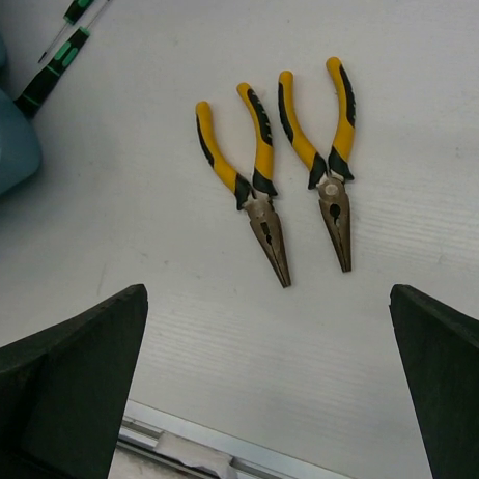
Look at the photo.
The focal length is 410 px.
Q1. Keeping the camera still, which direction would the thin black-green screwdriver near (30,101) have to move to be centred left-to-right in the image? Answer left or right.
A1. right

Q2. one word, left or right: which side of the thin black-green screwdriver near (30,101) is the yellow-handled pliers near (253,198) on in the picture?
A2. right

Q3. For moving the thin black-green screwdriver near (30,101) to the yellow-handled pliers near (253,198), state the direction in the image: up or down.
A3. down

Q4. Does a forward translation of 10 cm carry the gripper's fingertips past the point level with the thin black-green screwdriver near (30,101)?
A4. no

